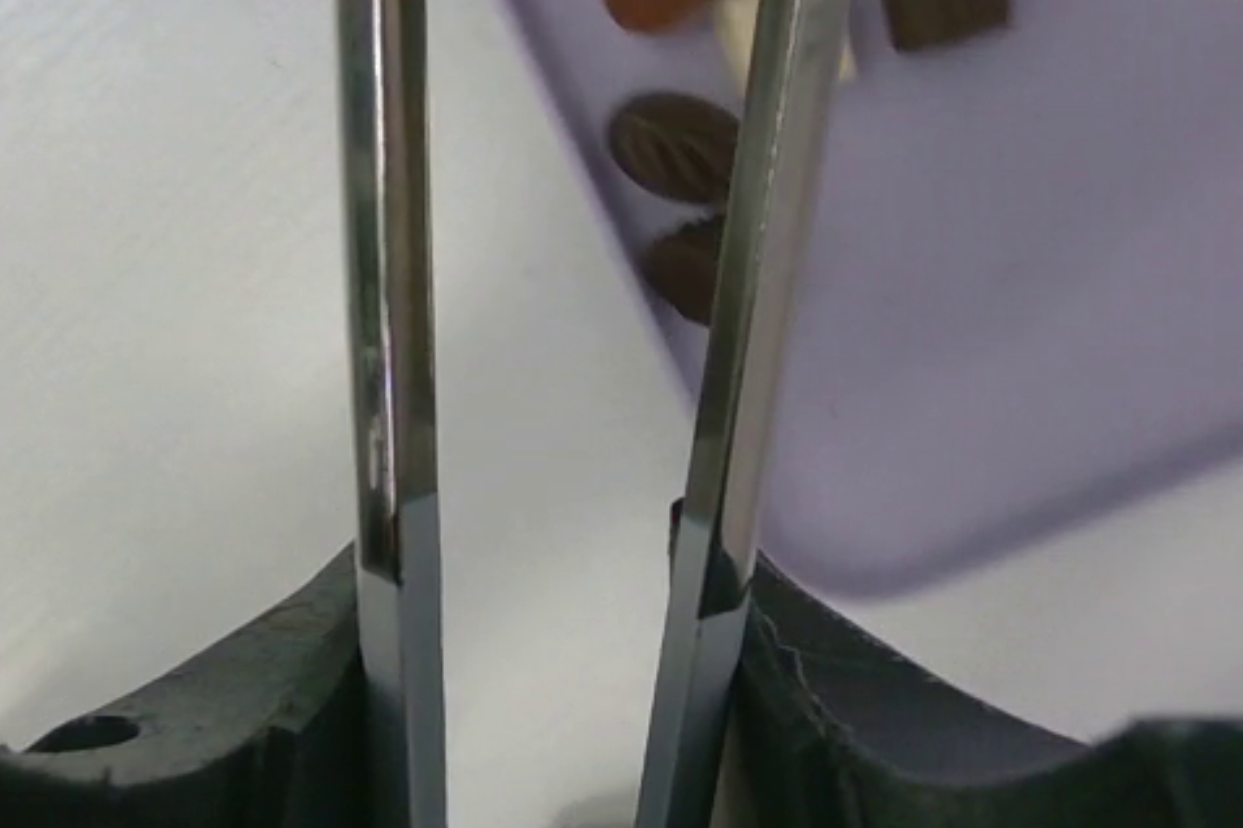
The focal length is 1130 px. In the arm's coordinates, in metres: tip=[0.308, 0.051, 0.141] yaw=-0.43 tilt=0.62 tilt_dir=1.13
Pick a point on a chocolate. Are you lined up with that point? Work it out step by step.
Chocolate: at (947, 9)
Where the gripper would land, going straight down: (553, 318)
Offset right in the picture ≈ 0.083 m
Offset up in the picture ≈ 0.071 m
Picture right, in the arm's axes = (cos(yaw), sin(yaw)) = (cos(-0.43), sin(-0.43)) = (0.909, -0.417)
Picture up, in the arm's axes = (-sin(yaw), cos(yaw)) = (0.417, 0.909)
Move = offset right × picture right + offset up × picture up = 0.083 × (0.909, -0.417) + 0.071 × (0.417, 0.909) = (0.105, 0.030) m
Goal = tip + move = (0.308, 0.051) + (0.105, 0.030) = (0.413, 0.081) m
Length of the move = √(0.105² + 0.030²) = 0.109 m
Lined up (within 0.02 m)? 0.109 ≥ 0.02, so no
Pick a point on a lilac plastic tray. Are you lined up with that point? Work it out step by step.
Lilac plastic tray: at (1171, 238)
Where the gripper would land, going straight down: (553, 318)
Offset right in the picture ≈ 0.148 m
Offset up in the picture ≈ 0.021 m
Picture right, in the arm's axes = (cos(yaw), sin(yaw)) = (cos(-0.43), sin(-0.43)) = (0.909, -0.417)
Picture up, in the arm's axes = (-sin(yaw), cos(yaw)) = (0.417, 0.909)
Move = offset right × picture right + offset up × picture up = 0.148 × (0.909, -0.417) + 0.021 × (0.417, 0.909) = (0.143, -0.043) m
Goal = tip + move = (0.308, 0.051) + (0.143, -0.043) = (0.451, 0.008) m
Length of the move = √(0.143² + (-0.043)²) = 0.149 m
Lined up (within 0.02 m)? 0.149 ≥ 0.02, so no
